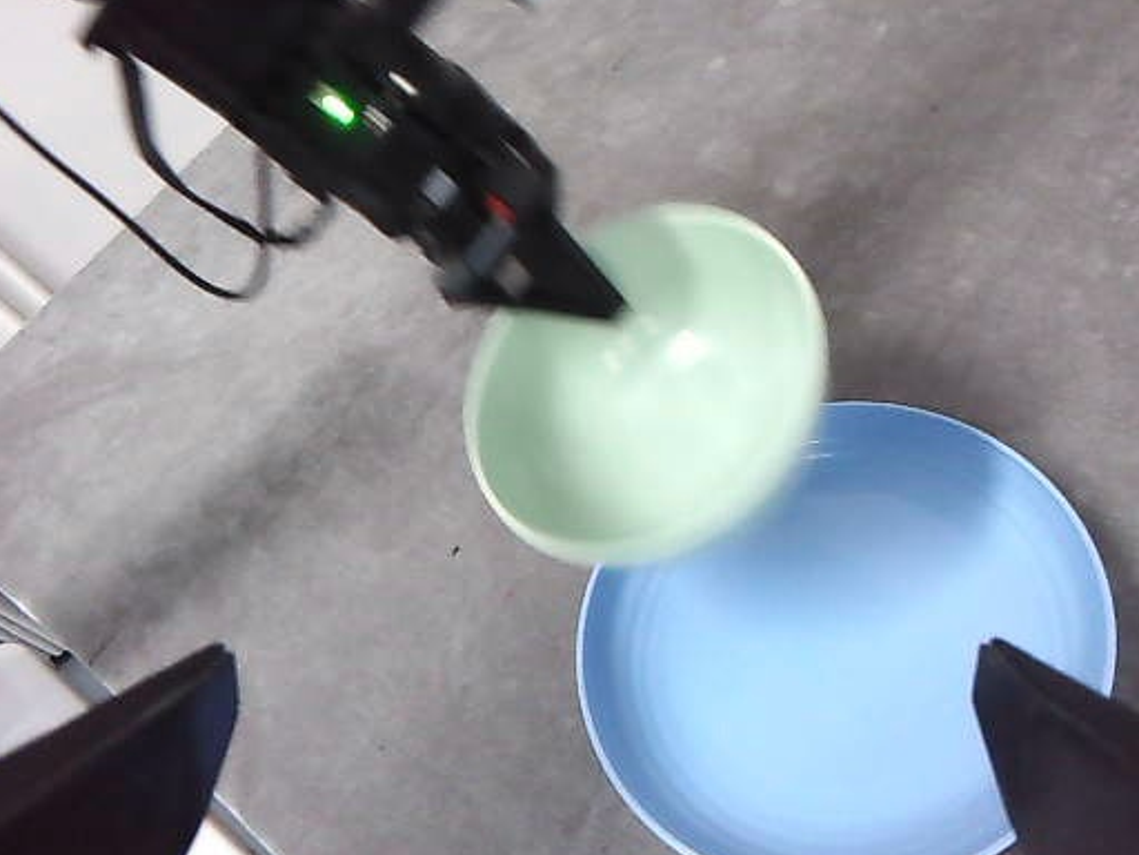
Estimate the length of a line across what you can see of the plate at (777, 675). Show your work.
Actual size ≈ 19.1 cm
Edge pixels: (644, 820), (1074, 514)
Size in pixels = √((1074 - 644)² + (820 - 514)²) = 528 px
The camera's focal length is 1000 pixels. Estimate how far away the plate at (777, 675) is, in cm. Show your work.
Depth = focal length · actual size / size in pixels = 1000 · 19.1 / 528 = 36.2 cm
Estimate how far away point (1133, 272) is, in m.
0.444
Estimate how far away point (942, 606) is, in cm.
38.7
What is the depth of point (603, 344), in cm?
40.5
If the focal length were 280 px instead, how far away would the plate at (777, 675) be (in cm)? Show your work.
Depth = focal length · actual size / size in pixels = 280 · 19.1 / 528 = 10.1 cm
